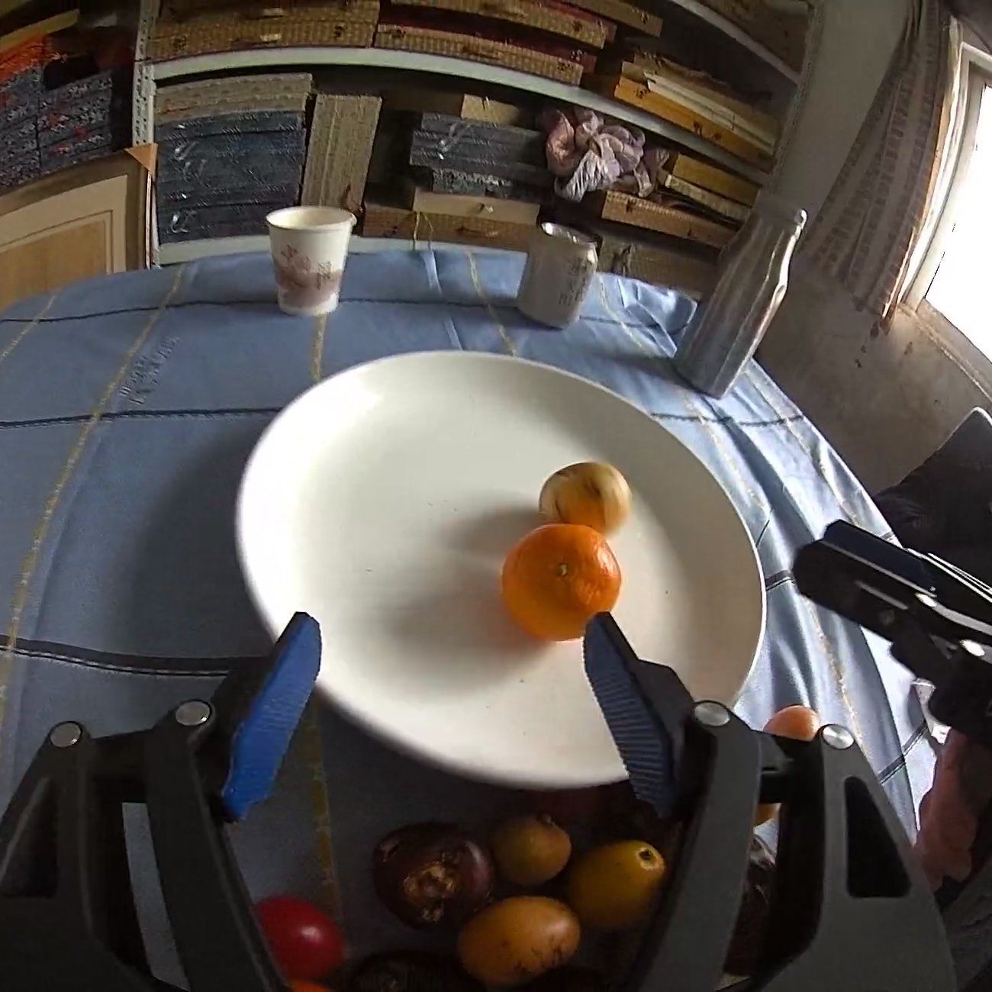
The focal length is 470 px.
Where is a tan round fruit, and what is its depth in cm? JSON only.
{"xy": [586, 498], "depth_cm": 21.0}
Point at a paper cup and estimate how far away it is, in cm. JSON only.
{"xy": [310, 260], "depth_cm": 32.6}
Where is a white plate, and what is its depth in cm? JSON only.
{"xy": [382, 489], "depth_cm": 23.8}
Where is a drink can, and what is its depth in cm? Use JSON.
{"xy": [559, 275], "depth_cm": 38.3}
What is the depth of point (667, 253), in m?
1.182
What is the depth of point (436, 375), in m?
0.285
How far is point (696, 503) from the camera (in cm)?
25.2
